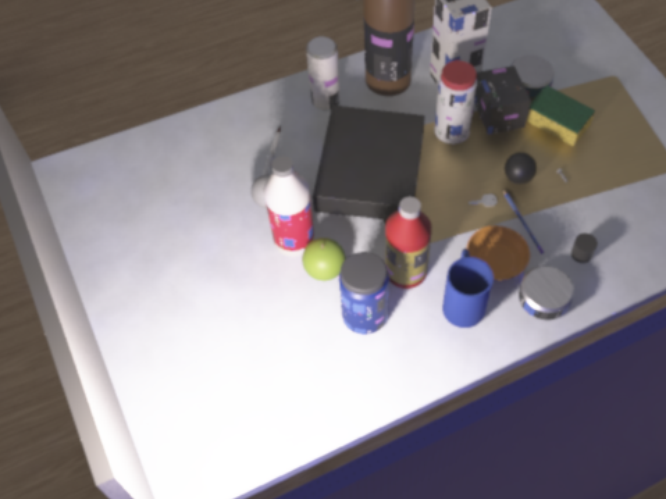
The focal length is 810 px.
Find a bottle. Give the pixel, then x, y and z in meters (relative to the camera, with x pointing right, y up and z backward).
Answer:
[288, 207], at (-0.064, 0.062, -1.230)

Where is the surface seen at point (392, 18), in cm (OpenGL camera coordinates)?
(10.2, 38.6, -137.1)

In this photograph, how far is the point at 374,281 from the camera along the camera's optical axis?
115.1cm

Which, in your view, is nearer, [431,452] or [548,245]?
[431,452]

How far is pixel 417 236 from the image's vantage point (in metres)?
1.188

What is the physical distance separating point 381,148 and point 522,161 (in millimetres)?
241

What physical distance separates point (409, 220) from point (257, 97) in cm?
49.7

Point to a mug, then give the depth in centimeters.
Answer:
[467,282], 126.6 centimeters

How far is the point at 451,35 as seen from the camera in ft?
4.572

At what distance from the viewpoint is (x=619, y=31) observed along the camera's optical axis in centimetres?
160.1

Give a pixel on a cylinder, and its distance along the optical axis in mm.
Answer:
[584,248], 1283 mm

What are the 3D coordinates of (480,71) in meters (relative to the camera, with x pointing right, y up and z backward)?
(0.266, 0.321, -1.453)

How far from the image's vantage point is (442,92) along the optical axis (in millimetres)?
1362

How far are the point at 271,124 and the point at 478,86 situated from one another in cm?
38.1

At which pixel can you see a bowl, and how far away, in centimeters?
(499,250), 132.5 centimeters

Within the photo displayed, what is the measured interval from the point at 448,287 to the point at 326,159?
341mm

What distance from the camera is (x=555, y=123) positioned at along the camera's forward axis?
1.432m

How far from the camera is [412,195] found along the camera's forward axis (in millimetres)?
1343

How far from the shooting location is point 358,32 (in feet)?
9.479
